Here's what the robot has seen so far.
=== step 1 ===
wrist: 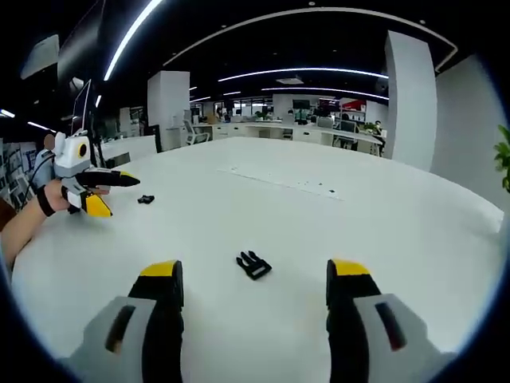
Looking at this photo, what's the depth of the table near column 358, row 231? The table near column 358, row 231 lies at roughly 17.6 cm from the camera.
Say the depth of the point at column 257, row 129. The point at column 257, row 129 sits 276.4 cm from the camera.
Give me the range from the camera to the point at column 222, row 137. From the viewpoint of this photo, the point at column 222, row 137 is 290.6 cm away.
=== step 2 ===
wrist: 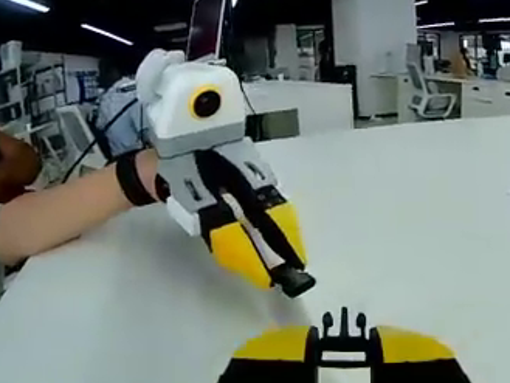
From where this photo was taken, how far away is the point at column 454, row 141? From the lens, the point at column 454, row 141 is about 53.2 cm away.
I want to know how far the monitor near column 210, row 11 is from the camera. In camera coordinates, the monitor near column 210, row 11 has a depth of 78.9 cm.
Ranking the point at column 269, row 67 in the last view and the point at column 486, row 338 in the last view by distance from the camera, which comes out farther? For the point at column 269, row 67 in the last view versus the point at column 486, row 338 in the last view, the deeper object is the point at column 269, row 67 in the last view.
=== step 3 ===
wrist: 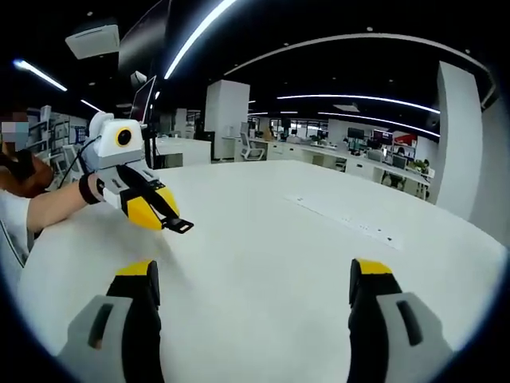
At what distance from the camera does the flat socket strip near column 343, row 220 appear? The flat socket strip near column 343, row 220 is at a depth of 30.4 cm.
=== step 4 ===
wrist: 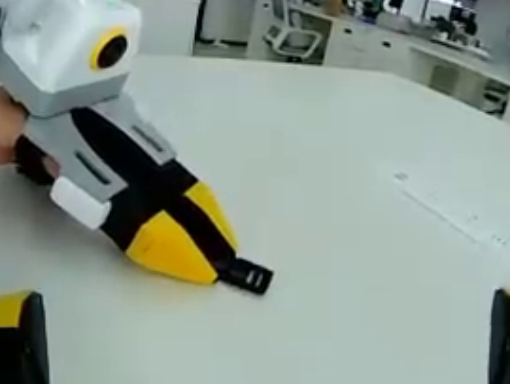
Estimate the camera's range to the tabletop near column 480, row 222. By my estimate, the tabletop near column 480, row 222 is 32.9 cm from the camera.
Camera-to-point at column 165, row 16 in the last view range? Measured from the camera, the point at column 165, row 16 in the last view is 192.3 cm away.
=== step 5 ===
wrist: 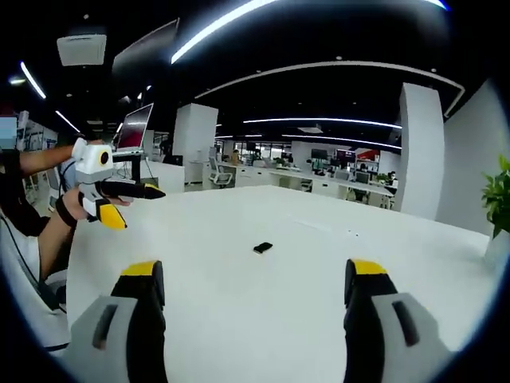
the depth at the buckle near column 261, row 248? The distance between the lens and the buckle near column 261, row 248 is 32.0 cm.
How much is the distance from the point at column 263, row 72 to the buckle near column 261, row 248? The real-world distance between the point at column 263, row 72 and the buckle near column 261, row 248 is approximately 341.4 cm.
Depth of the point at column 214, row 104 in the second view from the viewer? Measured from the camera, the point at column 214, row 104 in the second view is 24.6 cm away.
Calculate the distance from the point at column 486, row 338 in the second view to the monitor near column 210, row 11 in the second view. The vector from the point at column 486, row 338 in the second view to the monitor near column 210, row 11 in the second view has a length of 90.4 cm.
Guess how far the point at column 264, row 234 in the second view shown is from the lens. The range from the camera to the point at column 264, row 234 in the second view shown is 23.1 cm.
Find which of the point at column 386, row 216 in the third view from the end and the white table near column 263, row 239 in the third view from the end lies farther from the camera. Ranking the point at column 386, row 216 in the third view from the end and the white table near column 263, row 239 in the third view from the end by depth, the farther comes out as the point at column 386, row 216 in the third view from the end.
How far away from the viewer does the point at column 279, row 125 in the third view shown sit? The camera depth at the point at column 279, row 125 in the third view shown is 515.7 cm.
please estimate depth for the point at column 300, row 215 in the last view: The point at column 300, row 215 in the last view has a depth from the camera of 55.9 cm.
